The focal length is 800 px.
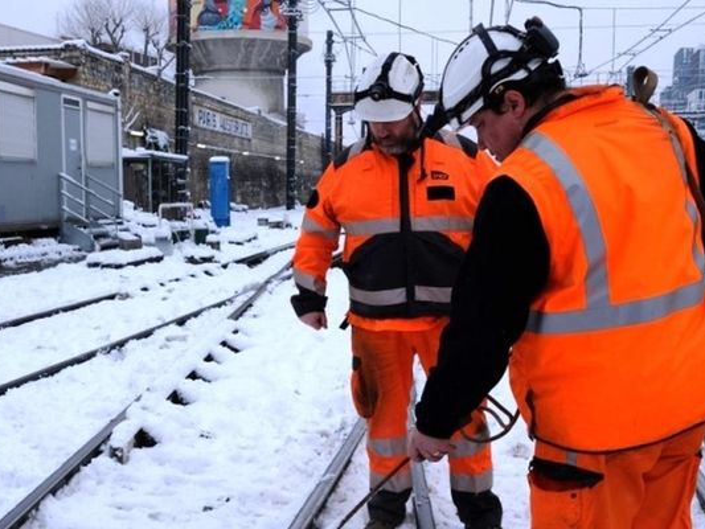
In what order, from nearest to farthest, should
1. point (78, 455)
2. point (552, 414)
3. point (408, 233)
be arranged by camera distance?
point (552, 414) < point (408, 233) < point (78, 455)

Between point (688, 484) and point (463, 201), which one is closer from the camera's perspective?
point (688, 484)

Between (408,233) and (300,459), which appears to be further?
(300,459)

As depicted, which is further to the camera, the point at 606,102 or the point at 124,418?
the point at 124,418

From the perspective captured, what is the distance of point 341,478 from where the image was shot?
447 cm

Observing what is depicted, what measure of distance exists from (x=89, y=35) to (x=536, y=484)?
63.5 metres

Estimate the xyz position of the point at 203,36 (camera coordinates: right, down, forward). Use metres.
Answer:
(-9.11, -13.90, 48.88)

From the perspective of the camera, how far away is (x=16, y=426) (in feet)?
17.9

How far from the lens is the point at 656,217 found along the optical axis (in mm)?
2068

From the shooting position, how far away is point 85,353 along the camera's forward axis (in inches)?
299

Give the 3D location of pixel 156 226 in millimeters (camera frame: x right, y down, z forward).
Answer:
(-4684, -902, 19172)

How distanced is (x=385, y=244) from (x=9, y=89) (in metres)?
14.0

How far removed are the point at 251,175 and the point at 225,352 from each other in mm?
34037

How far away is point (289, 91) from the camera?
30244mm

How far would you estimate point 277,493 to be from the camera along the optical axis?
14.2 feet

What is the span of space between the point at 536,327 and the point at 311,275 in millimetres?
1949

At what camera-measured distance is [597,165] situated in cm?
206

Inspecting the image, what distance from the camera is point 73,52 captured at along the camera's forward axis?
22.5 metres

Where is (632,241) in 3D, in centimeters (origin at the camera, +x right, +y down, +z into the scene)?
(71, -6, 205)

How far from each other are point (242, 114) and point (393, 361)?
36461 mm

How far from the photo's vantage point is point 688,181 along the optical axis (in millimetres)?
2251

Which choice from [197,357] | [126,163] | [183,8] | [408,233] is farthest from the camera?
[126,163]

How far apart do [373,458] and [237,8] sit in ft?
153
